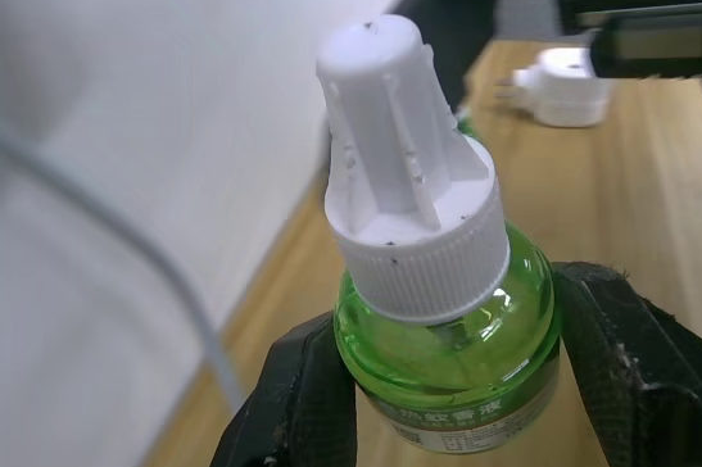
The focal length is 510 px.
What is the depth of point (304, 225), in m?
0.322
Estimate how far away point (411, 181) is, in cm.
6.7
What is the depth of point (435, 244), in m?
0.067
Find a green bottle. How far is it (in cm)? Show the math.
Pixel: (445, 318)
Edge pixels: (426, 46), (457, 451)
Size in the image = √((457 − 426)² + (451 − 46)²) = 406 px
Real size ≈ 6.6 cm
Distance = focal length × real size / size in the image = 510 × 6.6 / 406 = 8.3 cm
